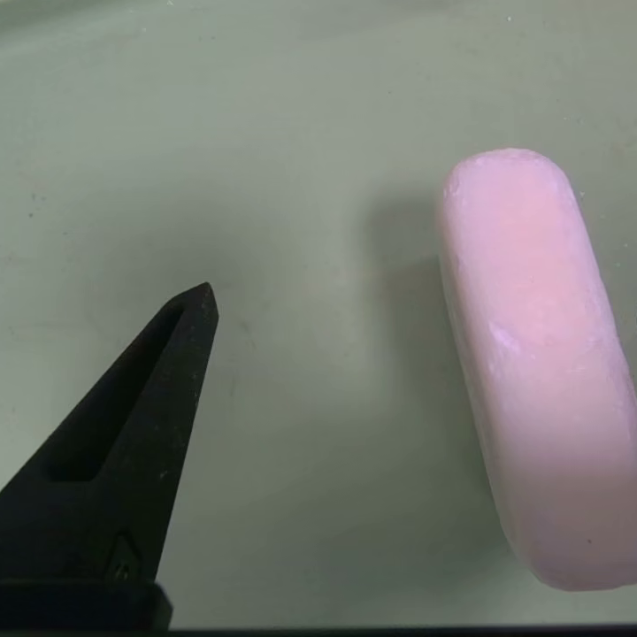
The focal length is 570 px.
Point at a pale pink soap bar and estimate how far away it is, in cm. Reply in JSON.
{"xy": [545, 355], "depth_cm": 10.6}
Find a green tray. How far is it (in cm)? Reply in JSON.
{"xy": [87, 178], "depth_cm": 18.4}
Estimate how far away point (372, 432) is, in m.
0.163
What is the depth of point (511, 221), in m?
0.112
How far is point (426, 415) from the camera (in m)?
0.163
